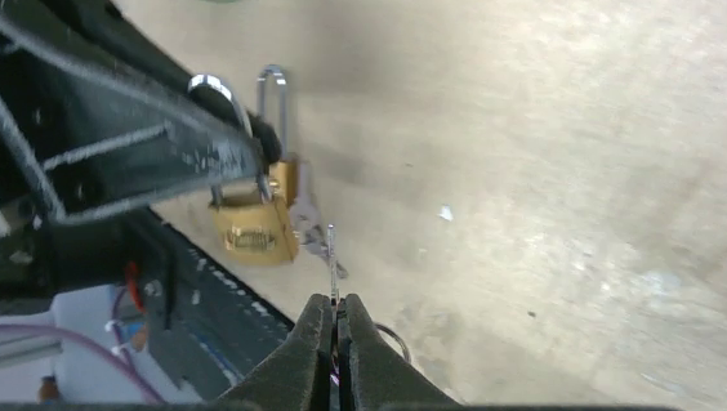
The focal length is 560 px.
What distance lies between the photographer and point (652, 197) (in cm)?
16.5

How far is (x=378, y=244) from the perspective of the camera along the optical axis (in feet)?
0.830

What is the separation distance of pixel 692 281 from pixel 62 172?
20.7cm

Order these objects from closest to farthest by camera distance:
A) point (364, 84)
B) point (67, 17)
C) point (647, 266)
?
point (647, 266) < point (67, 17) < point (364, 84)

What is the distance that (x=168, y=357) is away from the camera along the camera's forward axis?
44.6cm

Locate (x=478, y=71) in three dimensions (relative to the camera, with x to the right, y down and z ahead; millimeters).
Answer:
(41, -47, 204)

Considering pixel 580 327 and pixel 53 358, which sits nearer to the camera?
pixel 580 327

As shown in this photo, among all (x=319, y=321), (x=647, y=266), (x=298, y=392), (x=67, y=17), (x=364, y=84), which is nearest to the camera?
(x=298, y=392)

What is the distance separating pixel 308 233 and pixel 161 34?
20.2cm

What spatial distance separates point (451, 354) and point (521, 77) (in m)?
0.111

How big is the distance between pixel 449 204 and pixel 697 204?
8.7 cm

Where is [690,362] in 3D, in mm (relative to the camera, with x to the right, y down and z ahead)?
(94, 45, 161)

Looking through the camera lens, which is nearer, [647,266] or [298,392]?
[298,392]

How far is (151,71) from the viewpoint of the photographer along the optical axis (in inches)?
7.72

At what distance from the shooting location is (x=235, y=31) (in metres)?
0.321

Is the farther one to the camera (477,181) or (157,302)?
(157,302)

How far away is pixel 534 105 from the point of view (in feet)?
0.621

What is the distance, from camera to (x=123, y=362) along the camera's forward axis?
1.768 ft

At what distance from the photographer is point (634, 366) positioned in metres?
0.173

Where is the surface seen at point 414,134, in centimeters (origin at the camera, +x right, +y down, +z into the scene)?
(2.0, -2.8, 23.0)

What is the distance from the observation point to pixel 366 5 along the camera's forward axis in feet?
0.791

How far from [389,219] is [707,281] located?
12.4 centimetres

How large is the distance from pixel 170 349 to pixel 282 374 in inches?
15.36
